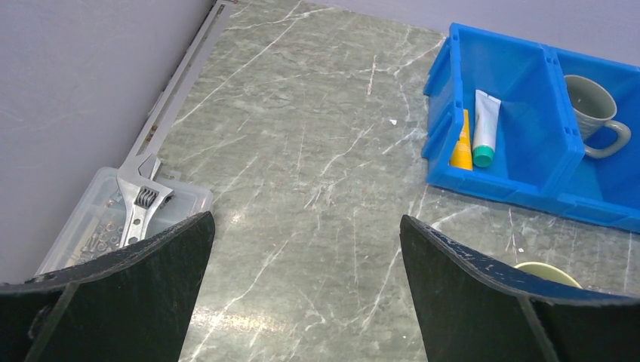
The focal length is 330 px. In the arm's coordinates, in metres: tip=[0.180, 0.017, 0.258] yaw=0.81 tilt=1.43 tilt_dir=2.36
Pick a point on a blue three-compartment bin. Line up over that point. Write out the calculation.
Blue three-compartment bin: pixel (540, 176)
Spot straight below the gripper: (280, 313)
Offset right in the picture ~ 0.324 m
Offset up in the picture ~ 0.167 m
Picture right, in the arm's axes = (cos(yaw), sin(yaw)) = (cos(0.81), sin(0.81)) = (0.689, 0.724)
Picture up, in the arm's axes = (-sin(yaw), cos(yaw)) = (-0.724, 0.689)
Move = offset right * picture right + offset up * picture up = 0.324 * (0.689, 0.724) + 0.167 * (-0.724, 0.689) = (0.102, 0.350) m
Goal = tip + move = (0.180, 0.017) + (0.102, 0.350) = (0.282, 0.367) m
Length of the move = sqrt(0.102**2 + 0.350**2) = 0.365 m
Lined up to begin with (within 0.02 m)? 0.365 >= 0.02, so no
